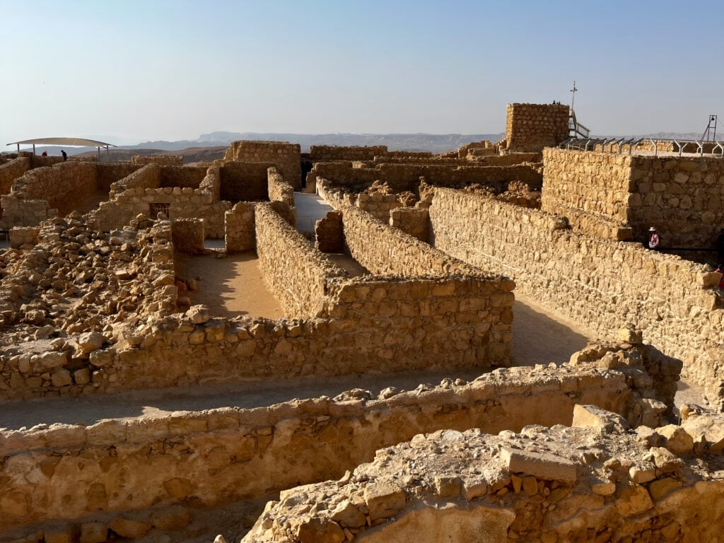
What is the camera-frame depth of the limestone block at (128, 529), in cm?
454.7
